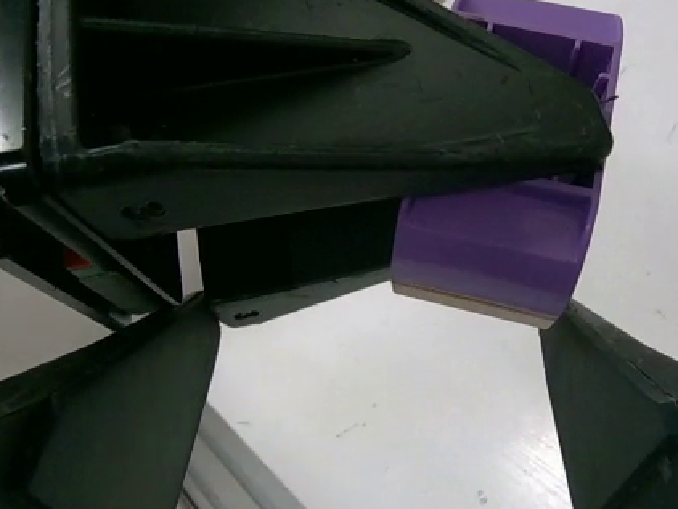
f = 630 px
Prompt: In the actual world, the surface at (479, 399) is how far from the surface at (365, 50) in mm?
Response: around 366 millimeters

Prompt: What's the z-distance of the surface at (479, 399) from the camera in mm?
Response: around 429 millimeters

Prompt: Can you tell if the surface at (127, 501) is more than 210 millimeters away from the camera? Return a boolean.
Response: false

Prompt: How far does the camera sit from the surface at (216, 24) in mm?
Response: around 102 millimeters

